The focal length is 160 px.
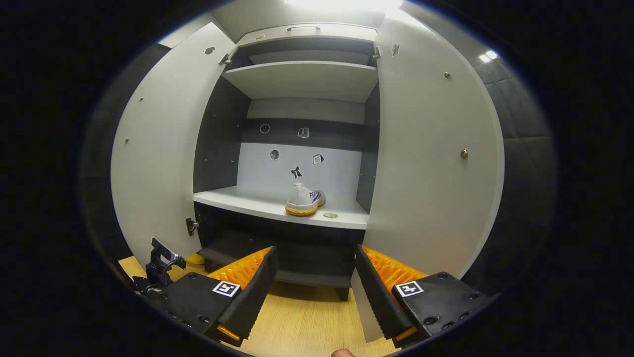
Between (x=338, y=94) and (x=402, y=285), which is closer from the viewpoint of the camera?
(x=402, y=285)

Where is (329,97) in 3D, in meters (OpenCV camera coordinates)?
(0.045, -0.372, 0.530)

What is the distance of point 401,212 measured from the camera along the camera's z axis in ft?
0.680

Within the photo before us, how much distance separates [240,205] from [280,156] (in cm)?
29.7

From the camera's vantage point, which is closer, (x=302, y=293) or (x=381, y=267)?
(x=381, y=267)

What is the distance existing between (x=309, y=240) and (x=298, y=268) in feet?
0.618

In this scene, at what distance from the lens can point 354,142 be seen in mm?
571

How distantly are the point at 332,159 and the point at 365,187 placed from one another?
0.613 feet

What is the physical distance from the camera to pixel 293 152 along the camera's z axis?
58.2cm

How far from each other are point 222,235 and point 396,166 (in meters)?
0.580

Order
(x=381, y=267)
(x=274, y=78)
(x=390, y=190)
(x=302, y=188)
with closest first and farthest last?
(x=381, y=267) → (x=390, y=190) → (x=302, y=188) → (x=274, y=78)

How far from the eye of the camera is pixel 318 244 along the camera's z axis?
0.526 meters

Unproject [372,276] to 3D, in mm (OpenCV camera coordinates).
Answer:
(39, 76, 90)

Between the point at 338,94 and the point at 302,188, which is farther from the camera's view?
the point at 338,94

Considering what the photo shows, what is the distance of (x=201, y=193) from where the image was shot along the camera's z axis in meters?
0.371

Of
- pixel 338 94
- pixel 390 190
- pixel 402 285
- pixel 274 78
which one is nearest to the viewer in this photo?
pixel 402 285

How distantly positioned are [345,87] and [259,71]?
0.937 ft

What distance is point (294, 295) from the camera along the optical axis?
0.355 m

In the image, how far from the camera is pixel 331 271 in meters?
0.359

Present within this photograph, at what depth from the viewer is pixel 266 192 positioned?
22.83 inches

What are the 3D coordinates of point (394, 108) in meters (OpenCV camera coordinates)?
(0.145, -0.158, 0.245)

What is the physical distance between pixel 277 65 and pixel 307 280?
25.64 inches

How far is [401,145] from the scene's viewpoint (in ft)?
0.736
